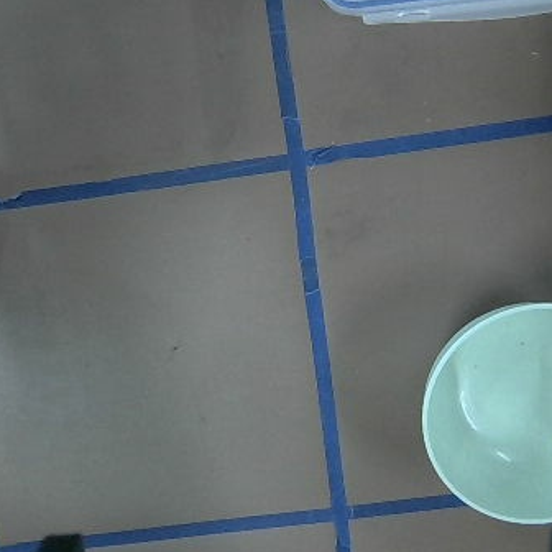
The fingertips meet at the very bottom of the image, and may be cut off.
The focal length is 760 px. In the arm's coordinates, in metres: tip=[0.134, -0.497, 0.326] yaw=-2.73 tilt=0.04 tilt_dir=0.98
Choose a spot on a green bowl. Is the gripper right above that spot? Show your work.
Green bowl: pixel (539, 413)
Where the gripper would land: (295, 293)
Gap right in the image ≈ 0.155 m
Gap up in the image ≈ -0.080 m
Image right, in the arm's axes = (cos(yaw), sin(yaw)) = (cos(-2.73), sin(-2.73)) = (-0.916, -0.400)
Image up, in the arm's axes = (-sin(yaw), cos(yaw)) = (0.400, -0.916)
Move = gap right × image right + gap up × image up = 0.155 × (-0.916, -0.400) + (-0.080) × (0.400, -0.916) = (-0.174, 0.011) m
New position = tip + move = (0.134, -0.497) + (-0.174, 0.011) = (-0.040, -0.486) m
Length of the move = √((-0.174)² + 0.011²) = 0.174 m
Lined up (within 0.02 m)? 0.174 ≥ 0.02, so no
